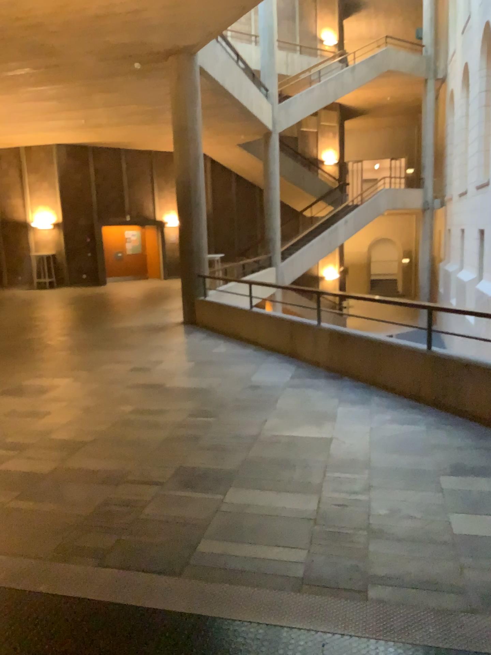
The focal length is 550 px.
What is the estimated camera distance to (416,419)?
186 inches

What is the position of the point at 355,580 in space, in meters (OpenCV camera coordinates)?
(0.53, 1.24, 2.60)

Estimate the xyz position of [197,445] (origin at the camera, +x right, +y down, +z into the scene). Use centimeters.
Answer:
(-37, 99, 433)

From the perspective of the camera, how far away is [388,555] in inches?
110

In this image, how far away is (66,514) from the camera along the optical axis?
130 inches

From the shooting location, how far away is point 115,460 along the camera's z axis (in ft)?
13.3

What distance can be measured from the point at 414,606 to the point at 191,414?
9.43 ft

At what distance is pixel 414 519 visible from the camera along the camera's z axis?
3.13m

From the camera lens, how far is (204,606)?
2.43m

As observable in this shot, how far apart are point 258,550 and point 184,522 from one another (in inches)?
20.2

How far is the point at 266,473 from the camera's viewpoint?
3.79 meters

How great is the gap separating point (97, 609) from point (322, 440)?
2311 mm

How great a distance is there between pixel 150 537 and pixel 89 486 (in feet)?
2.70

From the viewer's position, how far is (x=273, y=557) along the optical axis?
9.23 ft

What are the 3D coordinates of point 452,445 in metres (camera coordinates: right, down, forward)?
(1.58, 0.95, 4.17)

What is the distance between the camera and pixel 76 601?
249cm
